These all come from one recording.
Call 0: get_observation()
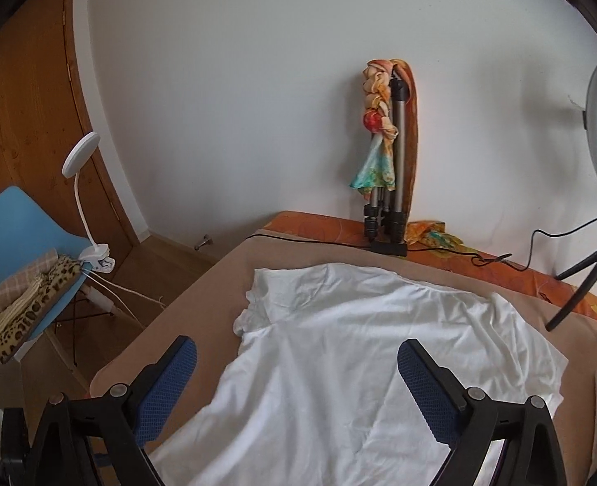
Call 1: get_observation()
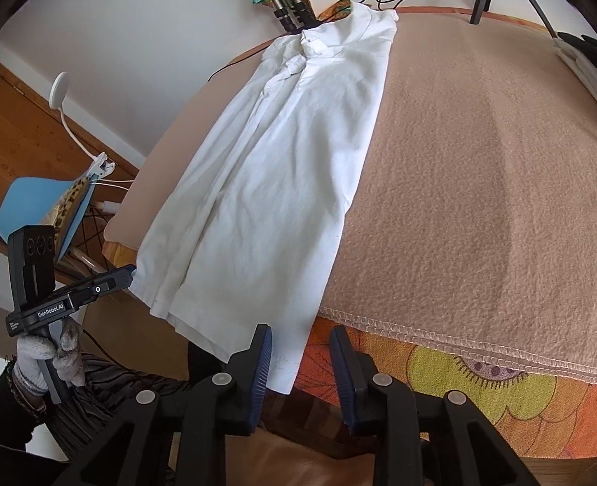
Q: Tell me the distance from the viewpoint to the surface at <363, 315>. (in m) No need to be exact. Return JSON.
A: {"estimate_m": 0.12}
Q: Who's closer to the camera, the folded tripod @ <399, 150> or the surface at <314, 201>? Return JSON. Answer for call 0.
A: {"estimate": "folded tripod @ <399, 150>"}
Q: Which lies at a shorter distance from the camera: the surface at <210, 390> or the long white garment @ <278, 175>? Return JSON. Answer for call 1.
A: {"estimate": "surface at <210, 390>"}
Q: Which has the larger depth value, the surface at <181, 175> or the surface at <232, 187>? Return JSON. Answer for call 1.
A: {"estimate": "surface at <181, 175>"}
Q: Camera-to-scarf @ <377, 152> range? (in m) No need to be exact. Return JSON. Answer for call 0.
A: {"estimate_m": 0.38}
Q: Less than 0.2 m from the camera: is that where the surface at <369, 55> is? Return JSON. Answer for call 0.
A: {"estimate": false}
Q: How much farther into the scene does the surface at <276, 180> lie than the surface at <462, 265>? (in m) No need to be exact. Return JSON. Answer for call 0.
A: {"estimate_m": 0.25}
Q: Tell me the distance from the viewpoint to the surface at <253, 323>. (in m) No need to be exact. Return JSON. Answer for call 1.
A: {"estimate_m": 0.15}
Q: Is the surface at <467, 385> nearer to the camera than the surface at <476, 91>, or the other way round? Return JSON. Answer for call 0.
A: {"estimate": "surface at <467, 385>"}
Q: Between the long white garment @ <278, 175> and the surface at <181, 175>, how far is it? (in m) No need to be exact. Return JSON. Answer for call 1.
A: {"estimate_m": 0.20}
